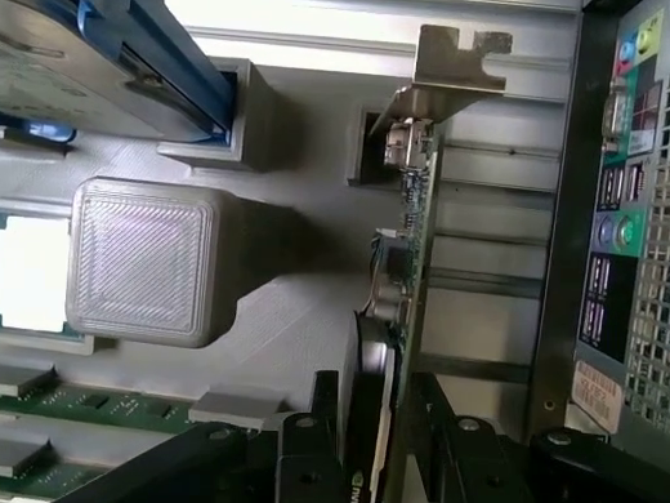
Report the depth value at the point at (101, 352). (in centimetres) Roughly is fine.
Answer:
24 cm
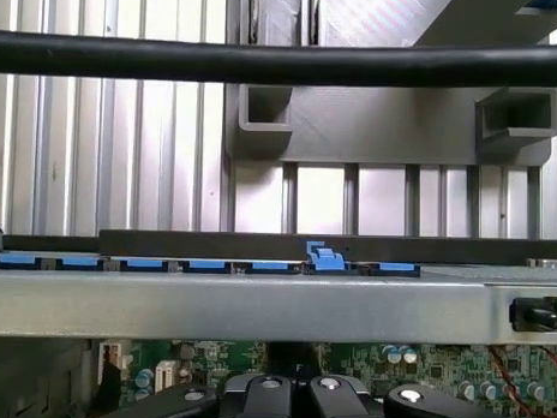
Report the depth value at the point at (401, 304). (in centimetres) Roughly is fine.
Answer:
13 cm
